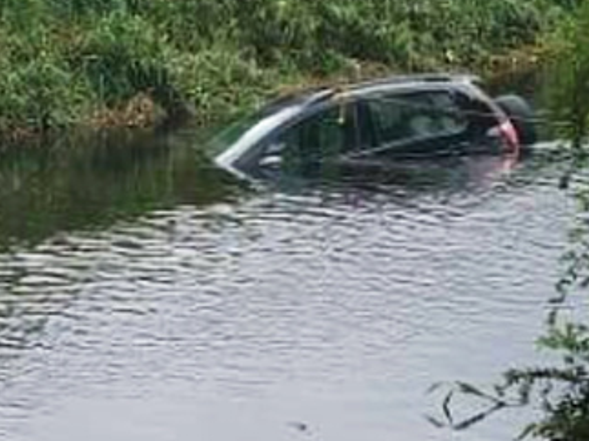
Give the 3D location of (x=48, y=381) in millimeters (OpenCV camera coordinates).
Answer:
(-1852, 1214, 15702)

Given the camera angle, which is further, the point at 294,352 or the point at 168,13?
the point at 168,13

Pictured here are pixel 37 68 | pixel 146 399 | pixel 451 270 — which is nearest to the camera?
pixel 146 399

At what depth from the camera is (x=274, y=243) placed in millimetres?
20255

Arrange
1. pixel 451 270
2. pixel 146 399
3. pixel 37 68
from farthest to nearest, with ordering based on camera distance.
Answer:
pixel 37 68
pixel 451 270
pixel 146 399

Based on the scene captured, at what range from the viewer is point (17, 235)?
70.8 feet

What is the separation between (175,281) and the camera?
62.3 ft

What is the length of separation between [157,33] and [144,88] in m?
1.13

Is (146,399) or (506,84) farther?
(506,84)

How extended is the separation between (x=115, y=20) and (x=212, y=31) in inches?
79.2

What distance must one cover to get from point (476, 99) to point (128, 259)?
565 centimetres

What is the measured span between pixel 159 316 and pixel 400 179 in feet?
19.0

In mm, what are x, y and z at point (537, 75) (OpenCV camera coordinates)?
(3925, -2348, 33994)

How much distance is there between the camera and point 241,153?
2349cm

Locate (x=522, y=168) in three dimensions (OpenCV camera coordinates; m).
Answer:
(2.54, -0.58, 23.44)

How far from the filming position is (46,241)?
837 inches

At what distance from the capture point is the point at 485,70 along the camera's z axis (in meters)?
35.1

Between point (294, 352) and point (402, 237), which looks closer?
point (294, 352)

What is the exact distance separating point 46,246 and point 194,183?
11.6ft

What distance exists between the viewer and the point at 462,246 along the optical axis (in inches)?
784

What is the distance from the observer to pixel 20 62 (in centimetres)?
3015

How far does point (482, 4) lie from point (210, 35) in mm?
6304

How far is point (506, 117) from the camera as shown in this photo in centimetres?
2414
